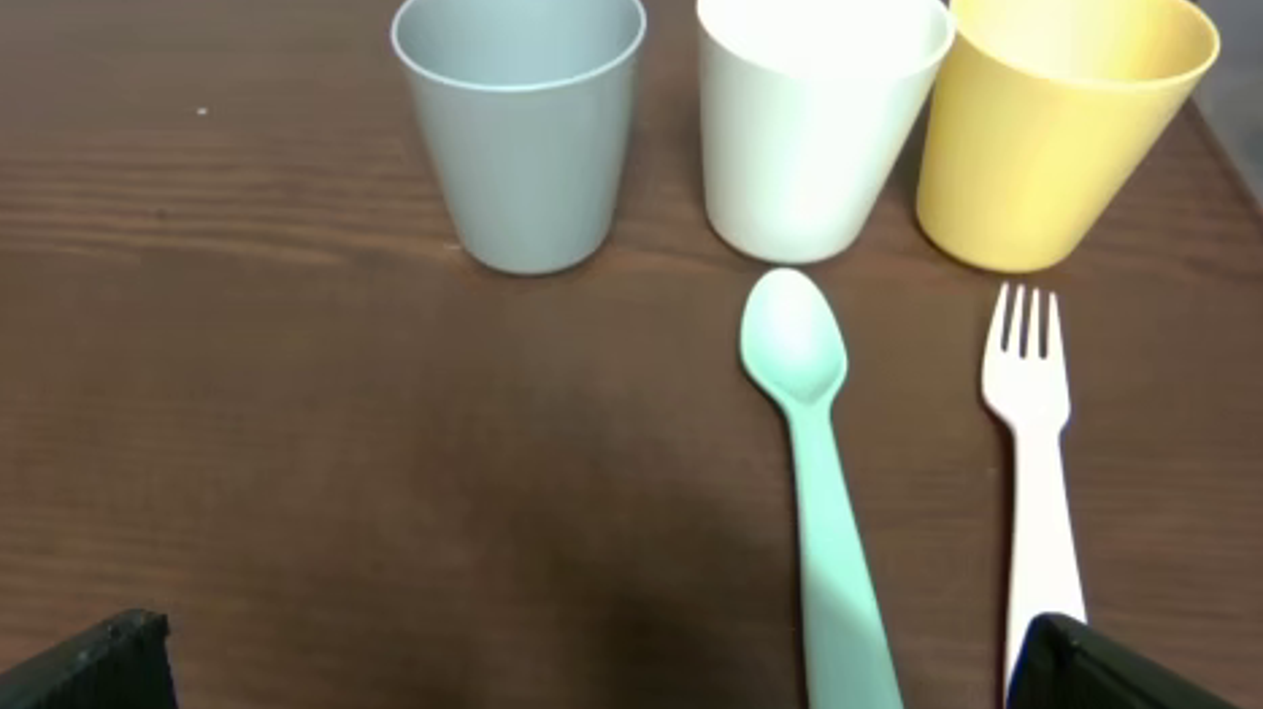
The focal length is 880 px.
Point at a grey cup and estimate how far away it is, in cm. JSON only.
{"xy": [515, 33], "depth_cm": 30.1}
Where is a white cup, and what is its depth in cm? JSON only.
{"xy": [823, 25], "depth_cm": 30.4}
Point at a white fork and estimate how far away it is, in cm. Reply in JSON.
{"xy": [1020, 372], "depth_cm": 27.7}
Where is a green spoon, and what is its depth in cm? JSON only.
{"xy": [793, 339], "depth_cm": 28.1}
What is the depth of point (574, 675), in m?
0.22
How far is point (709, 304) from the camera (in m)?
0.30
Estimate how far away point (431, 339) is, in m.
0.29
